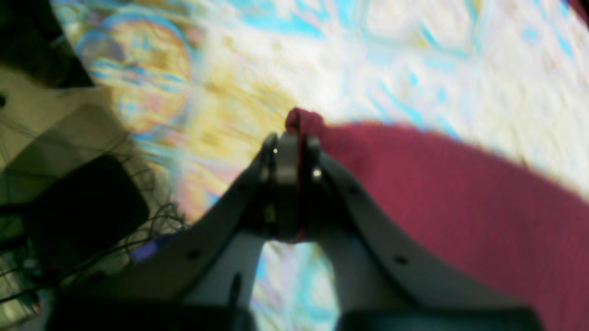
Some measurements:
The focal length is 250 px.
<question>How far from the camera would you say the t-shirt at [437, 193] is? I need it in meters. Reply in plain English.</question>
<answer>The range from the camera to the t-shirt at [437, 193] is 0.155 m.</answer>
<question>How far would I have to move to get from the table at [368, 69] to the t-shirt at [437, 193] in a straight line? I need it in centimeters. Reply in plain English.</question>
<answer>The segment joining the table at [368, 69] and the t-shirt at [437, 193] has a length of 9.1 cm.</answer>
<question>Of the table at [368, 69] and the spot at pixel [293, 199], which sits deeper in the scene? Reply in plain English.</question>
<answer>Between the spot at pixel [293, 199] and the table at [368, 69], the one that lies farther from the camera is the table at [368, 69].</answer>
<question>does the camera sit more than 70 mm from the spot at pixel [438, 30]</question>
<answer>Yes</answer>
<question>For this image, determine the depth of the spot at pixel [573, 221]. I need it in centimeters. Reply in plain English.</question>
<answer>Looking through the camera, the spot at pixel [573, 221] is about 15.8 cm away.</answer>
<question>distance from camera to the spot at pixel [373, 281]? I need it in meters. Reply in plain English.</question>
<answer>The spot at pixel [373, 281] sits 0.060 m from the camera.</answer>
